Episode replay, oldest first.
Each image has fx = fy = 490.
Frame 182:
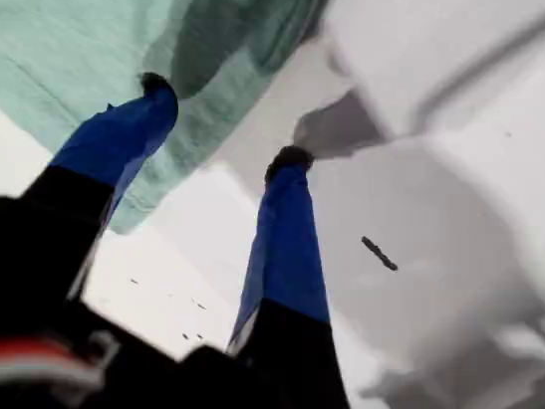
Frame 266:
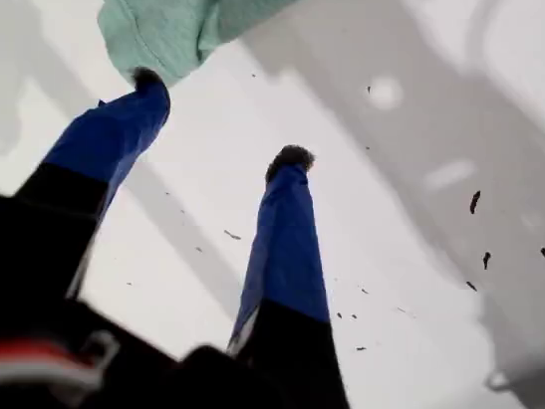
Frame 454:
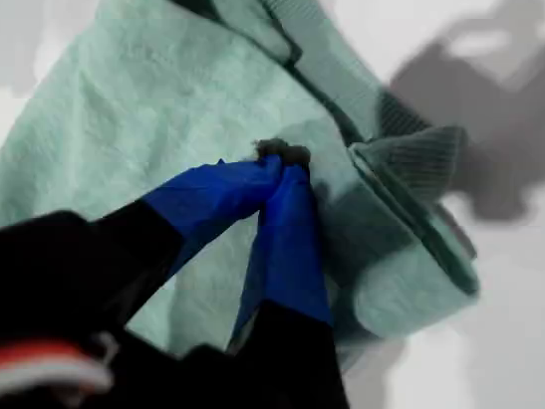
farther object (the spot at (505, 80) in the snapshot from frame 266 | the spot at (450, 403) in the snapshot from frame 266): spot at (450, 403) in the snapshot from frame 266
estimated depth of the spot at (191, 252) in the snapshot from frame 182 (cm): 20.0
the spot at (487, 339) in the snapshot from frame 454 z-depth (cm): 16.6
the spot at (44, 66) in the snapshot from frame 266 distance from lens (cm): 26.2
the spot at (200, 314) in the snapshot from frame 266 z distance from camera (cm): 33.8
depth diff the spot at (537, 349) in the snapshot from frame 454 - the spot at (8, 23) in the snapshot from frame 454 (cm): -13.5
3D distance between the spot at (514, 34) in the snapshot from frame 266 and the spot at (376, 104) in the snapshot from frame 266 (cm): 5.4
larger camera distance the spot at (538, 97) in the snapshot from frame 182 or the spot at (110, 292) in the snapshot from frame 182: spot at (110, 292) in the snapshot from frame 182
